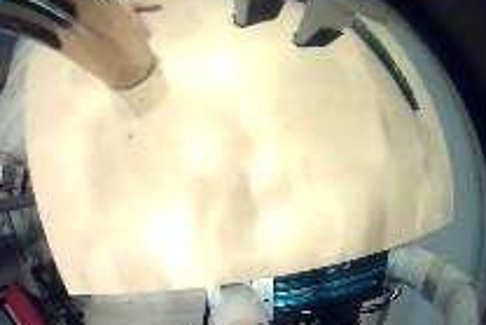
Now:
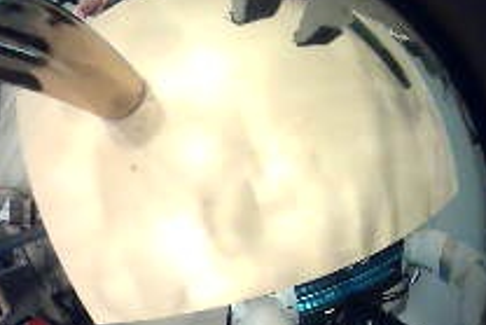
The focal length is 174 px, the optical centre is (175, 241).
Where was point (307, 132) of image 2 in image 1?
[305, 129]
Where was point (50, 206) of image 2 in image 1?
[43, 168]
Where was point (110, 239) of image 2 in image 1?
[97, 206]
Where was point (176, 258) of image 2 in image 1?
[159, 232]
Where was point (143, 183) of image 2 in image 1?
[138, 153]
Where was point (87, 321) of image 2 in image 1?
[63, 297]
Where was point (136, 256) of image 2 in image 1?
[120, 225]
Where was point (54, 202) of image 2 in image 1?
[48, 163]
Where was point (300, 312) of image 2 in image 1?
[275, 307]
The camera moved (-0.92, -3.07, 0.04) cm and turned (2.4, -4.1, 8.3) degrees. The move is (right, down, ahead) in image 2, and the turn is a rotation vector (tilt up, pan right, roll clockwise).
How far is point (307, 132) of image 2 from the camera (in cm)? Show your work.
In image 1: (305, 129)
Lens distortion: too large to triangulate
Depth by eye ≈ 19.7 cm
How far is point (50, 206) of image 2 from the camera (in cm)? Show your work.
In image 1: (43, 168)
Lens distortion: too large to triangulate
Depth by eye ≈ 36.1 cm
